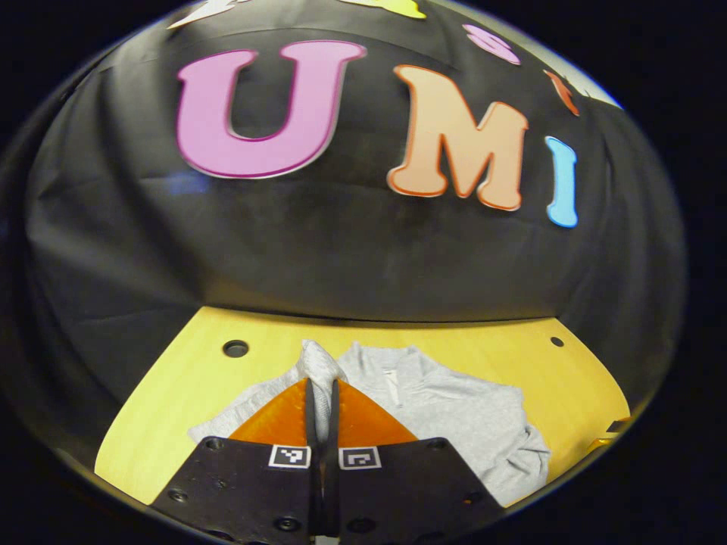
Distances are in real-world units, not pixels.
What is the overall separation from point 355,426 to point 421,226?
392 millimetres

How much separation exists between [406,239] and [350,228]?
0.341 ft

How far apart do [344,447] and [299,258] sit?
1.304ft

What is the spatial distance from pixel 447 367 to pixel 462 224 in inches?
11.64

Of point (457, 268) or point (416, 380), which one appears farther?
point (457, 268)

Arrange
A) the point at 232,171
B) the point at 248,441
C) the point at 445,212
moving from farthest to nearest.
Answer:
the point at 445,212
the point at 232,171
the point at 248,441

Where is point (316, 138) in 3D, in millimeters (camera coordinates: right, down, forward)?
(-67, -250, 335)

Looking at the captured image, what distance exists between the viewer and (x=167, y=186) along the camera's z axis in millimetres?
306

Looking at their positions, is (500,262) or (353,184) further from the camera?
(500,262)

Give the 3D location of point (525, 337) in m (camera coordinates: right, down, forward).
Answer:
(0.468, 0.201, 0.552)

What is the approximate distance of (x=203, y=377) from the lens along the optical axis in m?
0.31

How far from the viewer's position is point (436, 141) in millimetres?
339

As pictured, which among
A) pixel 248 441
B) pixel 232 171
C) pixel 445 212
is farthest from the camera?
pixel 445 212

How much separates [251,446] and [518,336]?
2.317 feet

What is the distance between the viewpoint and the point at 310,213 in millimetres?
396

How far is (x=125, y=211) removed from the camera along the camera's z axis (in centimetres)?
29.2

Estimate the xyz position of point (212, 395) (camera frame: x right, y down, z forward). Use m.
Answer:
(-0.230, 0.225, 0.282)

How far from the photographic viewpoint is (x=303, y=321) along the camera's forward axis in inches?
20.34

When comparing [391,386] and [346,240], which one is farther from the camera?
[346,240]

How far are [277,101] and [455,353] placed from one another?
0.65m

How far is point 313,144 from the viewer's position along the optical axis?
1.111 feet

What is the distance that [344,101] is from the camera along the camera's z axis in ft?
1.00

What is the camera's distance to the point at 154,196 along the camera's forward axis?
30.5 centimetres
